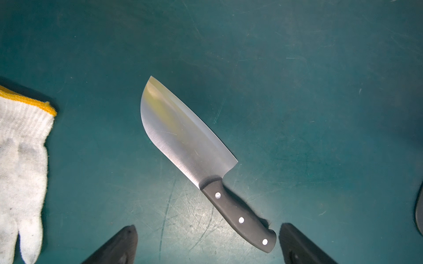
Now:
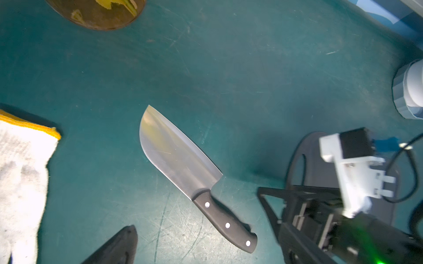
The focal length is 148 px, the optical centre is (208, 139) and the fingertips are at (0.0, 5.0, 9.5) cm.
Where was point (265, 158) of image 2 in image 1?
[292, 143]
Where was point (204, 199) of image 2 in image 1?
[214, 189]
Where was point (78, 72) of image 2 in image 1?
[71, 37]
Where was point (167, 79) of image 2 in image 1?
[173, 44]
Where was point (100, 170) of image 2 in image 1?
[99, 151]
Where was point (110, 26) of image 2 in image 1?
out of view
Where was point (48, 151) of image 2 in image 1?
[44, 128]
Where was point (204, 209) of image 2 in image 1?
[214, 200]
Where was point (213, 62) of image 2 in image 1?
[230, 19]
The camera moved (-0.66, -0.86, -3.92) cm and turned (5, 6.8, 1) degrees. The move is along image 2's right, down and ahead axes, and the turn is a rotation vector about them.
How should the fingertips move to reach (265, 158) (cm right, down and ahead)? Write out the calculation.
Same point in image 1: (292, 143)
Lens distortion: small
Corrected for the turn = (292, 143) rotated by (-5, -6.8, -1) degrees = (271, 154)
Shift in x = 271 − 265 = 6 px, too small to triangulate
Depth by eye ≈ 26.5 cm
Right of the camera ≈ 10.2 cm
Down from the camera ≈ 3.2 cm
From the fingertips = (right, down, depth) − fingertips = (10.2, 3.2, 26.5) − (0.0, 5.0, 9.5) = (10.2, -1.8, 17.0) cm
Is that point where the fingertips would close? no
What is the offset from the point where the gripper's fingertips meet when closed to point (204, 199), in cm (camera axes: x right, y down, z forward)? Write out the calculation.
Same point in image 1: (214, 189)
Lens distortion: small
Corrected for the turn = (214, 189) rotated by (-5, -6.8, -1) degrees = (197, 204)
Shift in x = 197 − 204 = -7 px, too small to triangulate
Depth by eye ≈ 22.9 cm
Right of the camera ≈ -0.6 cm
Down from the camera ≈ 8.7 cm
From the fingertips = (right, down, depth) − fingertips = (-0.6, 8.7, 22.9) − (0.0, 5.0, 9.5) = (-0.6, 3.7, 13.4) cm
Is that point where the fingertips would close? no
